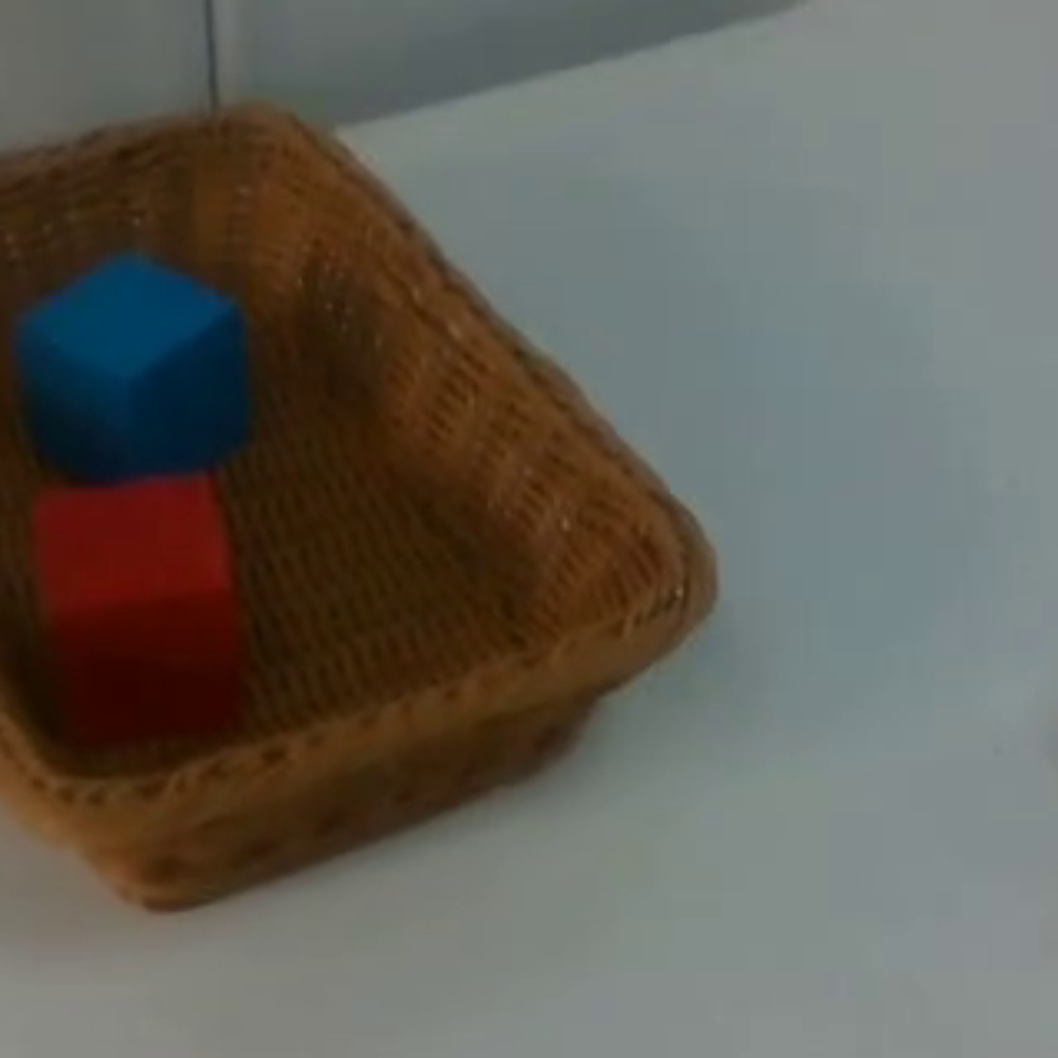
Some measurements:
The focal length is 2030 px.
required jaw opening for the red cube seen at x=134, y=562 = 4.8 centimeters
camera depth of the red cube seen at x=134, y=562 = 52.6 centimeters
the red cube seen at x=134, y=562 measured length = 6.8 centimeters
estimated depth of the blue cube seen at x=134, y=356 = 59.0 centimeters
